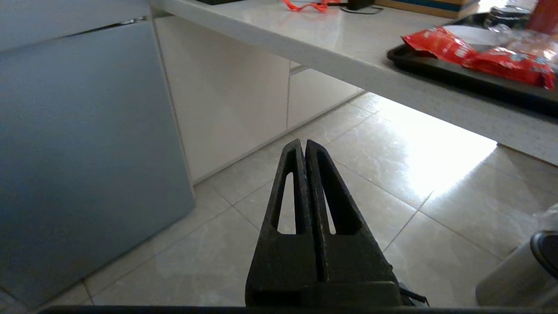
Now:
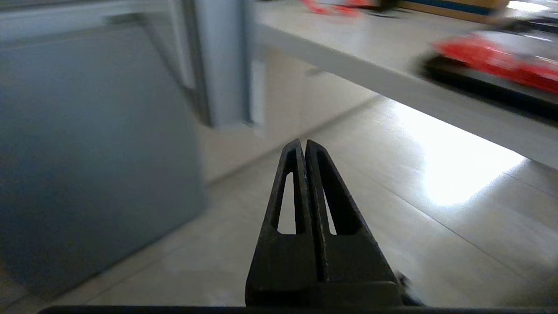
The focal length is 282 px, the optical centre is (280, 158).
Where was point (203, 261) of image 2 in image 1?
[192, 261]
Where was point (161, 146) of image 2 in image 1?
[144, 147]
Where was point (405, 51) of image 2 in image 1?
[379, 45]
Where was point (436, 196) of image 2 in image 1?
[418, 187]
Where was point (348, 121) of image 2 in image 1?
[331, 117]
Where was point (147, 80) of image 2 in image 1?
[128, 80]
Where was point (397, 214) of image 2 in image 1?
[382, 206]
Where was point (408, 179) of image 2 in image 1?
[391, 171]
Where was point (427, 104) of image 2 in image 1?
[400, 94]
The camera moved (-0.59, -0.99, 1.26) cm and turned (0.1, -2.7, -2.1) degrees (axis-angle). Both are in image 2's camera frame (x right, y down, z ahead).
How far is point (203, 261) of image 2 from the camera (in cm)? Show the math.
Same point in image 1: (192, 261)
Lens distortion: small
With the camera's turn undone = (192, 261) rotated by (-0.1, 2.7, 2.1) degrees = (203, 257)
Parallax in y = 257 - 261 = -4 px, too small to triangulate
Depth by eye ≈ 100.4 cm
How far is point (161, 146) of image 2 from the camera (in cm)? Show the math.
Same point in image 1: (144, 147)
Lens distortion: small
With the camera's turn undone = (144, 147) rotated by (-0.1, 2.7, 2.1) degrees = (161, 143)
Parallax in y = 143 - 146 = -3 px, too small to triangulate
Depth by eye ≈ 86.8 cm
